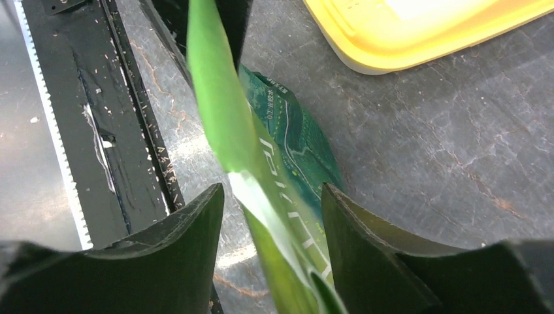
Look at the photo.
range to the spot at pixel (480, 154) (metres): 0.350
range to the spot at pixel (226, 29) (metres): 0.097
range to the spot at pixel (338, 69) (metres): 0.381
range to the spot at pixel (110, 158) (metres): 0.390
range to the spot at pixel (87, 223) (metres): 0.377
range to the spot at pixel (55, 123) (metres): 0.403
